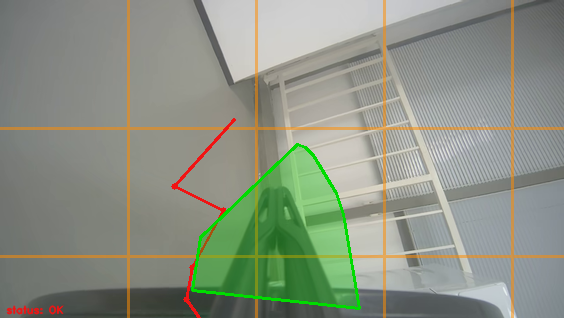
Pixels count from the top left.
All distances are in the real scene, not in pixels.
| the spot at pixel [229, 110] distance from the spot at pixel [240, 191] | 19.3 in. |
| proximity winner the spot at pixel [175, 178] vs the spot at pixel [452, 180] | The spot at pixel [175, 178]. |
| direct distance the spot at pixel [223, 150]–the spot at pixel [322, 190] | 24.6 in. |
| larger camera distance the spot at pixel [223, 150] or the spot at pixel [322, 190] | The spot at pixel [322, 190]. |
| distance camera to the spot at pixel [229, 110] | 51.0 in. |
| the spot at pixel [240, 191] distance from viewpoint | 45.6 in. |
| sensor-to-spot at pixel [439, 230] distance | 43.8 in. |
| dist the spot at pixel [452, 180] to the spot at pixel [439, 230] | 11.7 in. |
